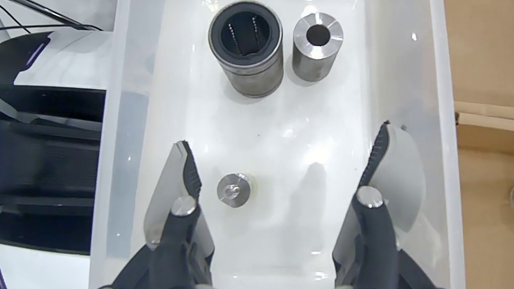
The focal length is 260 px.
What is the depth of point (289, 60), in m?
0.245
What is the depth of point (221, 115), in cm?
23.8
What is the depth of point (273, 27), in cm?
17.4
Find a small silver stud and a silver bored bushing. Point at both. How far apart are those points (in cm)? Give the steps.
Small silver stud: pixel (234, 189), depth: about 19.1 cm
Silver bored bushing: pixel (318, 46), depth: about 19.2 cm
Offset across the image: about 12.5 cm
Depth offset = 19.2 - 19.1 = 0.1 cm
Distance = sqrt(offset across the image^2 + depth offset^2) = sqrt(12.5^2 + 0.1^2) = 12.5 cm
